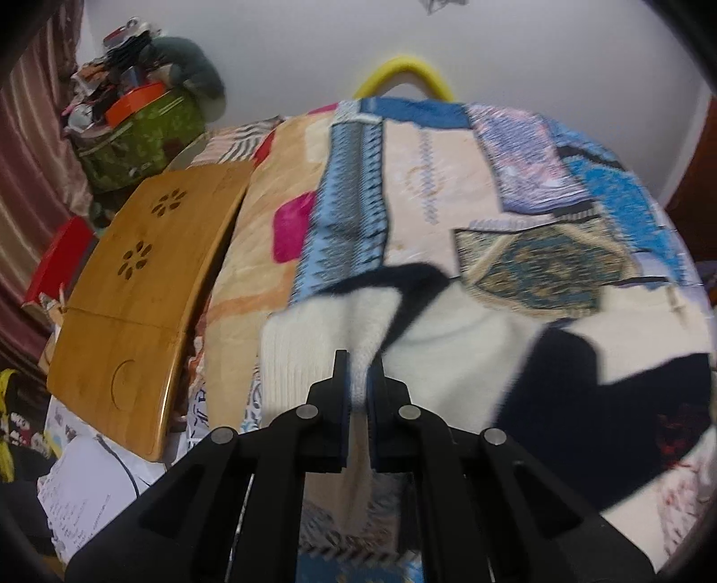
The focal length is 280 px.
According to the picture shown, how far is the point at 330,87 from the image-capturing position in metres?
0.999

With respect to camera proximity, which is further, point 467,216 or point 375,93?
point 375,93

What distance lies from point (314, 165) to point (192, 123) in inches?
45.20

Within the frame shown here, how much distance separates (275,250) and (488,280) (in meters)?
0.243

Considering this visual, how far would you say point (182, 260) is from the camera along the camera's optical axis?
0.332 metres

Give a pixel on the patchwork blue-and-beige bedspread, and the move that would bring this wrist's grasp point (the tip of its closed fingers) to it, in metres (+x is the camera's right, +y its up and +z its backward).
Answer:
(403, 189), offset (0.062, 0.173, -0.230)

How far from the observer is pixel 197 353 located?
297mm

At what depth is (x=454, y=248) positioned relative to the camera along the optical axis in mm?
327

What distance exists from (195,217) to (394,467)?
1.480 feet

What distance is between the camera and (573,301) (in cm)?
21.4

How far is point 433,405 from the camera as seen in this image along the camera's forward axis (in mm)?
154

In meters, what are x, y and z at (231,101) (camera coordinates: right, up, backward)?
(-0.635, 0.928, -1.023)

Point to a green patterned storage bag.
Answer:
[139, 139]

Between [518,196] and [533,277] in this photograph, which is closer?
[533,277]

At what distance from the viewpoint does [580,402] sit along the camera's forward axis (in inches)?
4.28

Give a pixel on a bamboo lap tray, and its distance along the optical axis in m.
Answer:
(130,305), 0.291 m

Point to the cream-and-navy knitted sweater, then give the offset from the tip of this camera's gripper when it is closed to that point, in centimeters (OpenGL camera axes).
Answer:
[471,350], offset (7.6, -0.7, -4.2)

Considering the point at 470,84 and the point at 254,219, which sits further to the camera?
the point at 470,84

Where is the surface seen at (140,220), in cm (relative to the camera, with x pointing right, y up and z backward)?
(-41.5, 13.0, -38.8)

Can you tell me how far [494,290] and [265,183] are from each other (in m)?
0.343

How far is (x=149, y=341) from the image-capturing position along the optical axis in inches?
10.43
